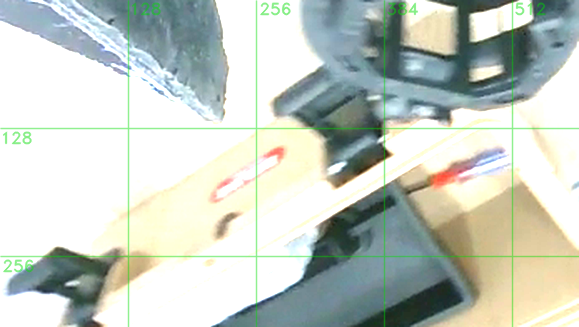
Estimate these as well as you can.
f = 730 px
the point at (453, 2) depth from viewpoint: 0.281 metres
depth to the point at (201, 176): 0.663 metres
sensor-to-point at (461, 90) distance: 0.275 metres
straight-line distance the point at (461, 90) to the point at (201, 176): 0.414 metres
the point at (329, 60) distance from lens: 0.269 metres
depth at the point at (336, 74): 0.274 metres
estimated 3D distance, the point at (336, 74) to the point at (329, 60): 0.007 metres
